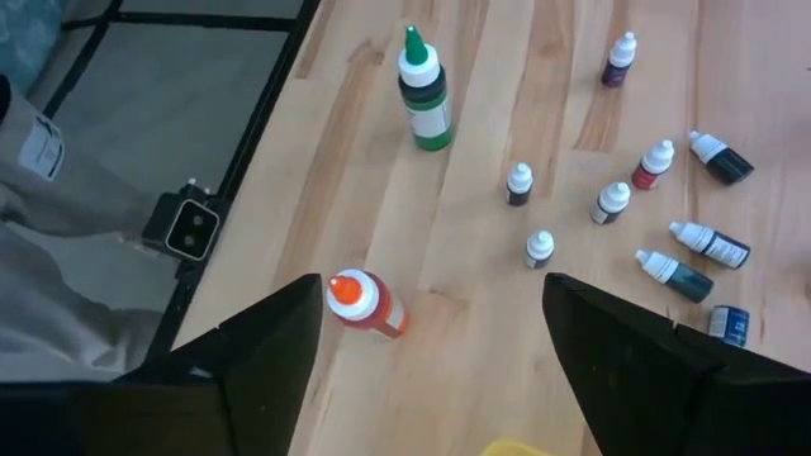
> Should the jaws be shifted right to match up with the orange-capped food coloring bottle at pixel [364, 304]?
No
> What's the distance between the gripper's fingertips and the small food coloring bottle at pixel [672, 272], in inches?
Estimated at 9.4 inches.
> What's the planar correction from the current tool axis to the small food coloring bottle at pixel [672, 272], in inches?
The sideways and vertical offset from the gripper's axis to the small food coloring bottle at pixel [672, 272] is 6.7 inches right and 2.8 inches down.
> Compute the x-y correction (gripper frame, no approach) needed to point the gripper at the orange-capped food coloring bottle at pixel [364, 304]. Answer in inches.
The gripper should go 1.3 inches left and 2.5 inches down.
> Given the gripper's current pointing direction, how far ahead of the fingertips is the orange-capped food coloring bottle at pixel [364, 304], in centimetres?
10.0 centimetres ahead.
